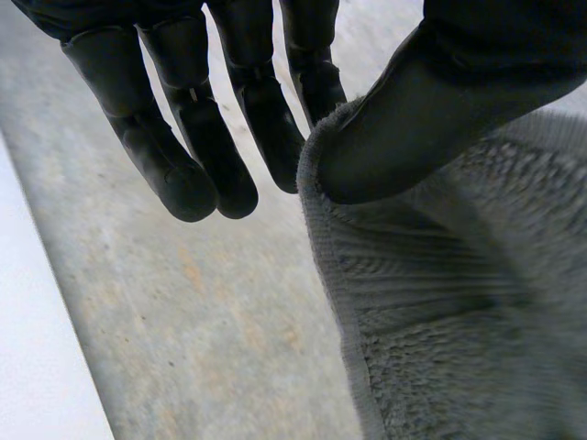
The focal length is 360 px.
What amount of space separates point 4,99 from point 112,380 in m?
0.637

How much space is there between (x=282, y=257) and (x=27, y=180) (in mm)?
529

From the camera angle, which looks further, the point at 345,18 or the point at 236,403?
the point at 345,18

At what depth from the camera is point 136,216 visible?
66.8 centimetres

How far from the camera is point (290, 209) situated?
65.7cm

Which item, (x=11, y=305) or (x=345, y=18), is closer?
(x=11, y=305)

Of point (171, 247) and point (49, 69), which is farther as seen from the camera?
point (49, 69)

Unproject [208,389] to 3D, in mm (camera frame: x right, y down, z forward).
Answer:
(-138, 269, 579)

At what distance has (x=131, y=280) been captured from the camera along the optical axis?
24.99 inches

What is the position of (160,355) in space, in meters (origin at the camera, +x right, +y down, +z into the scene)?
(-0.224, 0.221, 0.597)

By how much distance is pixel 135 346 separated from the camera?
60.4 centimetres

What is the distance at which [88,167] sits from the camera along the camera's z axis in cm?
70.3

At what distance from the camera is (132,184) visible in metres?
0.687

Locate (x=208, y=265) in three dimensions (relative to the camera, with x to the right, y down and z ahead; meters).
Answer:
(-0.151, 0.075, 0.635)

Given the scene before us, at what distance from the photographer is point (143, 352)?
0.599m

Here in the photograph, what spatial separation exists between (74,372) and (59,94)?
22.21 inches

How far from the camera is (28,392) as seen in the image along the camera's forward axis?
54.2 cm

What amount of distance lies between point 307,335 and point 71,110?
0.662 meters

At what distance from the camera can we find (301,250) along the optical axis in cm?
63.2

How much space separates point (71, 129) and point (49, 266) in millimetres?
284

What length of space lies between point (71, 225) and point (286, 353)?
18.19 inches
